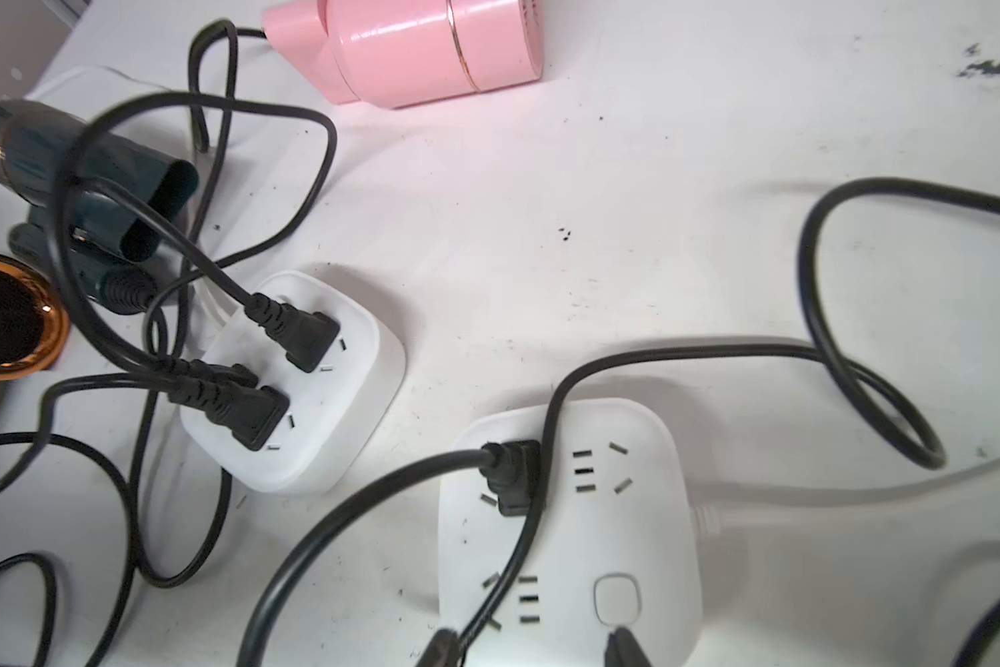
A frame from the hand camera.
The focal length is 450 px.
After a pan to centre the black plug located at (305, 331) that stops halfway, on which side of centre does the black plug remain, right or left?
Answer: left
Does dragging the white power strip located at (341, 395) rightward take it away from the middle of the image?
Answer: no
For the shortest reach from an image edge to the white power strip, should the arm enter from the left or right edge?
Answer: left
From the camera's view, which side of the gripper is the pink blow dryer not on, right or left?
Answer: right
